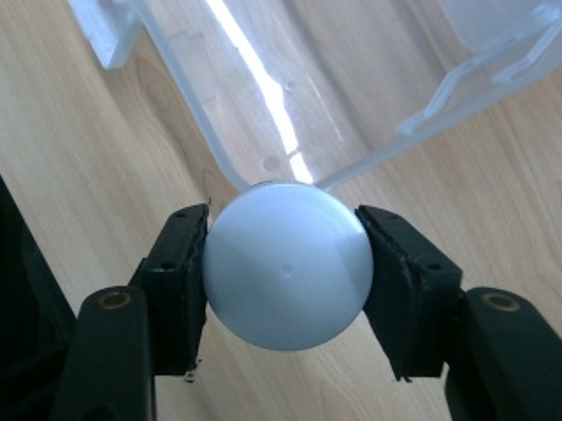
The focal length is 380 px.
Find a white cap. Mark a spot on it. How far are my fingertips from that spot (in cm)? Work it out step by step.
Where the fingertips would meet: at (278, 232), depth: about 11.2 cm
White cap: at (287, 255), depth: about 8.3 cm
Forward = object depth - fingertip depth = 8.3 - 11.2 = -2.9 cm
Right of the fingertips: about -0.1 cm
Down from the fingertips: about 0.3 cm
Total distance = sqrt(forward^2 + right^2 + down^2) = sqrt((-2.9)^2 + (-0.1)^2 + 0.3^2) = 2.9 cm
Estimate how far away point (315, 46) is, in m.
0.28
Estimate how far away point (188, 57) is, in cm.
28.3
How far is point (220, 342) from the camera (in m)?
0.27
